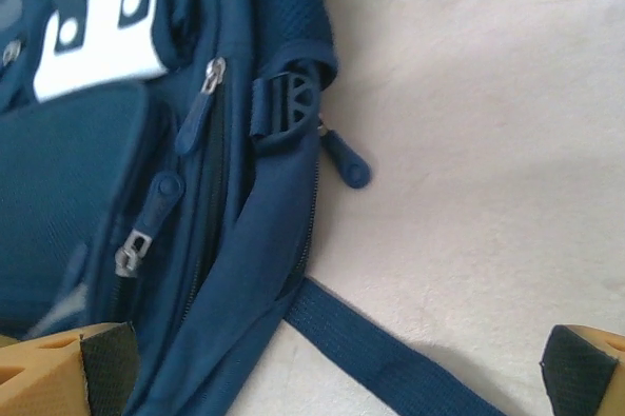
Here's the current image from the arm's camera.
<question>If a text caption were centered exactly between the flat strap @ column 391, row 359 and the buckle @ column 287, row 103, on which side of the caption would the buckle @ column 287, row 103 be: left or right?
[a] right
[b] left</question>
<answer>b</answer>
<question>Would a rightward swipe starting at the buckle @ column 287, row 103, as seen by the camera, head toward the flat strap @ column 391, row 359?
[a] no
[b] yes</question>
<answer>b</answer>
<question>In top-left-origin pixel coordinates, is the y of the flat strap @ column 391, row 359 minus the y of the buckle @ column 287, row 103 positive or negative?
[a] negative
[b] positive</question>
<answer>b</answer>
